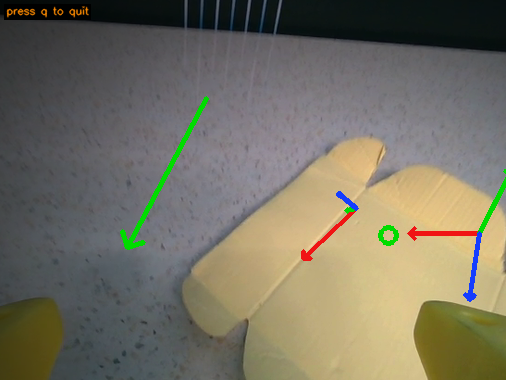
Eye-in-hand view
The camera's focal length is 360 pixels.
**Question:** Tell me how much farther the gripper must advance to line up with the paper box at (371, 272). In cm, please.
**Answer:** 10.7 centimetres.

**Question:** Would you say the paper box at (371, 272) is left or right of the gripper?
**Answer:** Hmm, right.

